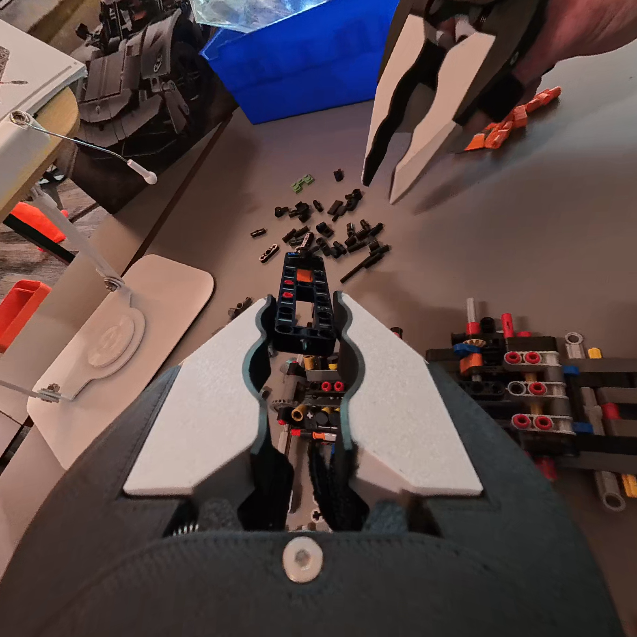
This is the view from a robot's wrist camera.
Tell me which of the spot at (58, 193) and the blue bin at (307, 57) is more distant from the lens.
spot at (58, 193)
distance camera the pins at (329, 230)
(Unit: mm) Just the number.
309
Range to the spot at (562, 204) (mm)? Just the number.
239
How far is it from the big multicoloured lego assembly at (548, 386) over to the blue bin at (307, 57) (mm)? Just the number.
412
